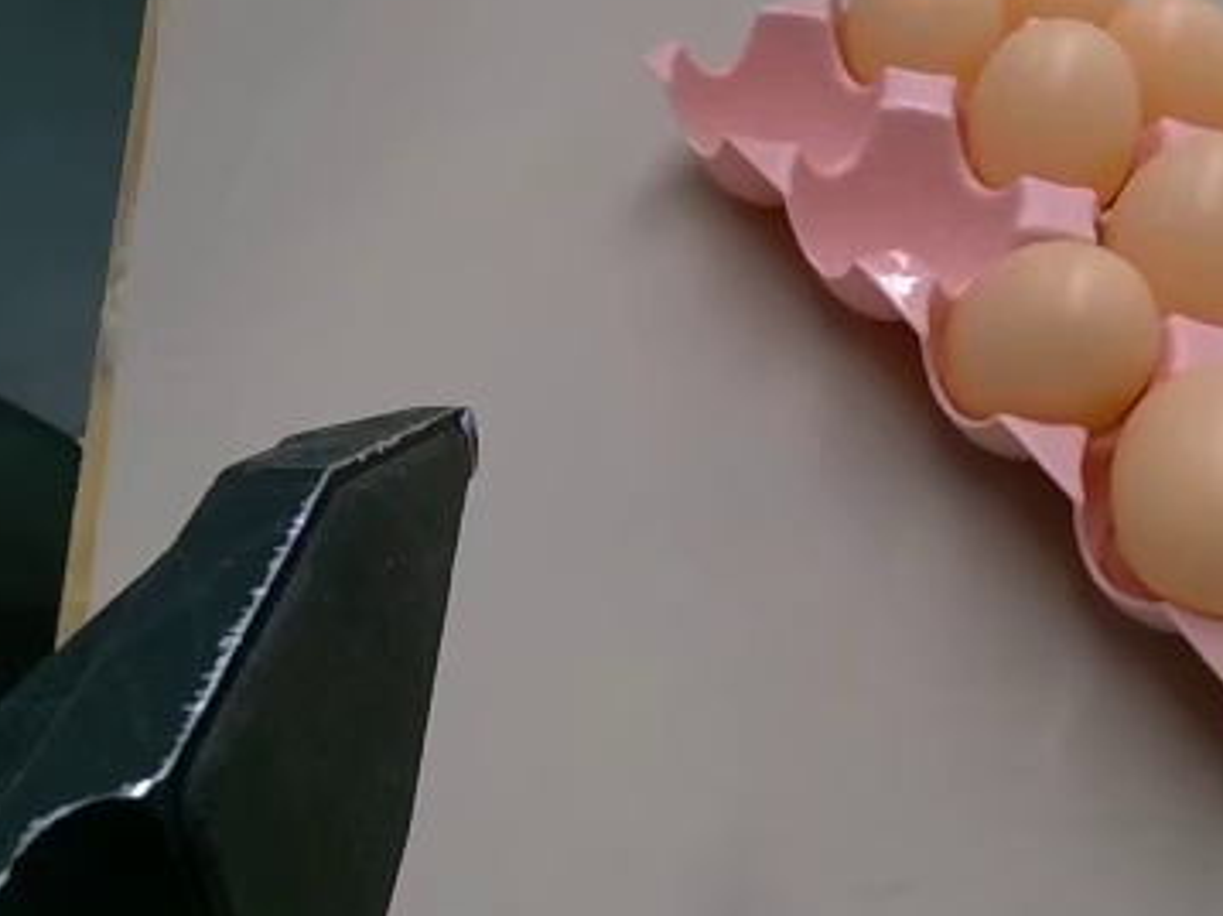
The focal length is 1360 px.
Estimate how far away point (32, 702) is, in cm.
6.0
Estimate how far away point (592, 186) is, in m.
0.318
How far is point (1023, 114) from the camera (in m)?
0.299
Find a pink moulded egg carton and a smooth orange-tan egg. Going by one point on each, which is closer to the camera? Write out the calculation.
Pink moulded egg carton: at (893, 220), depth: about 30.6 cm
Smooth orange-tan egg: at (1050, 340), depth: about 25.5 cm
Depths: 25.5 < 30.6
Answer: smooth orange-tan egg
